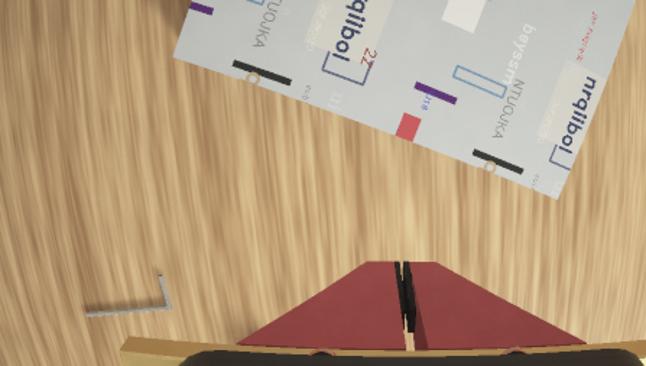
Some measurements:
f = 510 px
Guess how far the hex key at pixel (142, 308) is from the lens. 288 millimetres
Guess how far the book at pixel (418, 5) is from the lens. 225 millimetres
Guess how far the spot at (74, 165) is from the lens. 271 millimetres
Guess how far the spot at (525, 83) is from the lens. 233 millimetres
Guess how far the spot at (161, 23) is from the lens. 253 millimetres
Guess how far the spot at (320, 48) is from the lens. 231 millimetres
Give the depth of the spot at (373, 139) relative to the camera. 266 millimetres
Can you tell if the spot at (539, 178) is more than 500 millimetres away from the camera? nope
